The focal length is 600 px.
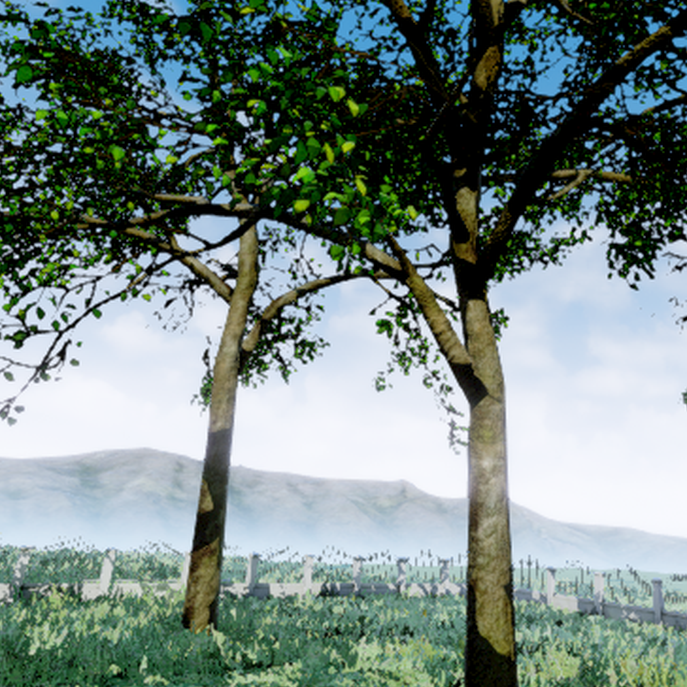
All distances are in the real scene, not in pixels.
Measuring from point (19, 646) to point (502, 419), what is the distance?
15997mm

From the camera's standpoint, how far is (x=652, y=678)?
16.3 m

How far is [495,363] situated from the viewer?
988cm

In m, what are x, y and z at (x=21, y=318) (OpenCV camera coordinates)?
(-5.15, -0.50, 10.79)

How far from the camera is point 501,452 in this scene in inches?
368

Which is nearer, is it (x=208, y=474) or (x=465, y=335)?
(x=465, y=335)

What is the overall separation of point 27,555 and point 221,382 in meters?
11.4

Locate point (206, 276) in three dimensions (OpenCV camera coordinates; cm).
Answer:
(-525, -284, 2515)

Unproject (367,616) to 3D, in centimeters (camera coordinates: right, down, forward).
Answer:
(125, 1121, 2628)

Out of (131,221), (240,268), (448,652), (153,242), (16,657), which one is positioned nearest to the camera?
(131,221)

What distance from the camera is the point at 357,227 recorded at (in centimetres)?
462

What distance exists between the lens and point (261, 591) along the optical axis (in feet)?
103

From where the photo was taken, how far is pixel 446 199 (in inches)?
393

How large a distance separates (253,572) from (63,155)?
23204mm

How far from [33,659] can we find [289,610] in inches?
509

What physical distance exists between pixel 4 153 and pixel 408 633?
19763 mm

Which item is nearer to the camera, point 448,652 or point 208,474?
point 448,652

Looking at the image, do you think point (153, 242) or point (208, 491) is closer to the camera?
point (208, 491)

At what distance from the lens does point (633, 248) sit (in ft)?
41.5

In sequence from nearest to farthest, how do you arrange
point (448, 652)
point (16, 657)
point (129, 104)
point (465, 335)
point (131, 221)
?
1. point (129, 104)
2. point (465, 335)
3. point (131, 221)
4. point (16, 657)
5. point (448, 652)

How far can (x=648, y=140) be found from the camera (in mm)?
11276

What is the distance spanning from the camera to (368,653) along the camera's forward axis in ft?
63.8

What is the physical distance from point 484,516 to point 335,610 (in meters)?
20.9
